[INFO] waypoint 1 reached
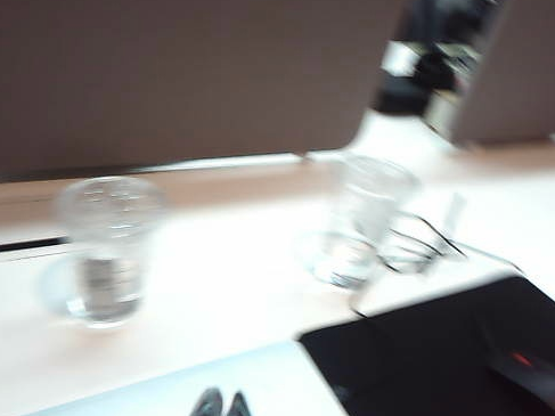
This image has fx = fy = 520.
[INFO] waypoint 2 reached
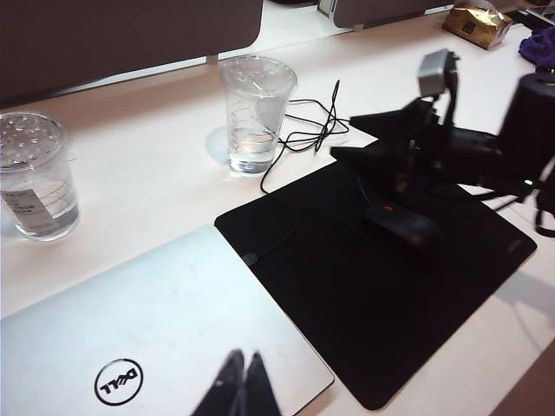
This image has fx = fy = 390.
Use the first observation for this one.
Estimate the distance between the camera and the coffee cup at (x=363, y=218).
0.55 m
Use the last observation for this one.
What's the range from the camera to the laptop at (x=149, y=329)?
0.39 m
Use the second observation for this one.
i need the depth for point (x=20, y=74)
0.58 m
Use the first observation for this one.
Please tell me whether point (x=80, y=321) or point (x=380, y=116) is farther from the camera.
Point (x=380, y=116)
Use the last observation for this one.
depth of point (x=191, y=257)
0.45 m
